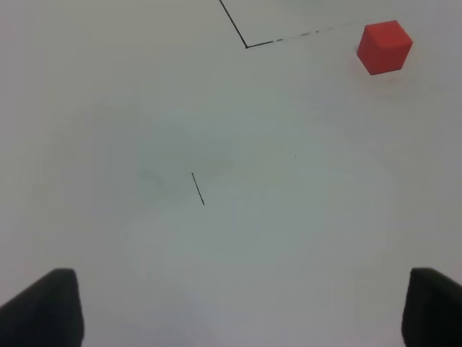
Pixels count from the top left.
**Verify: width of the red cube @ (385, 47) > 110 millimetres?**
no

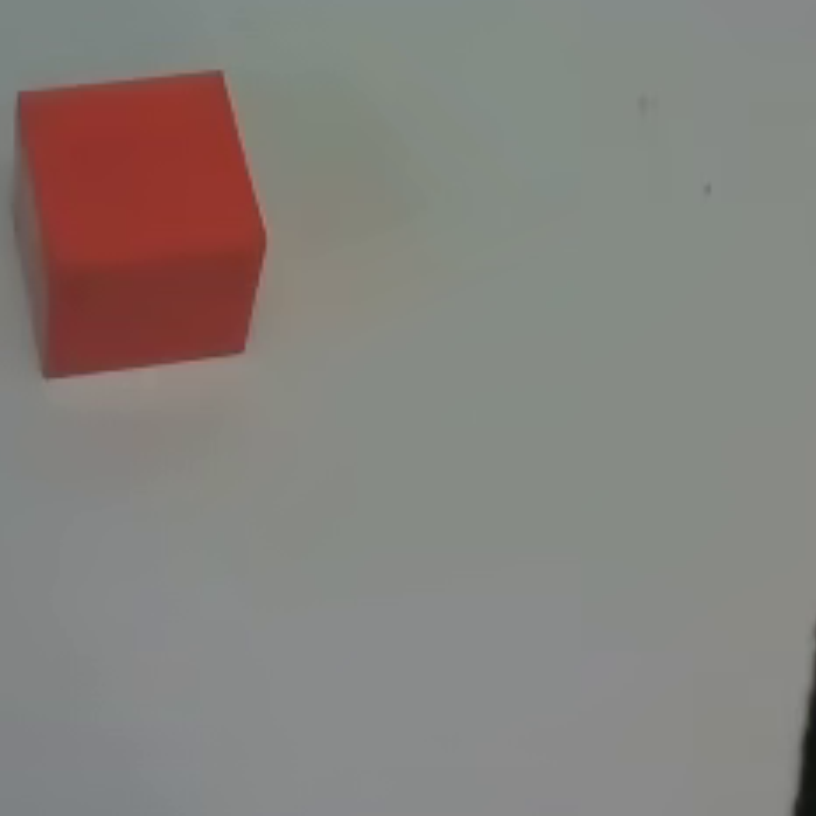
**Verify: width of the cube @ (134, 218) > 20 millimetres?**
yes

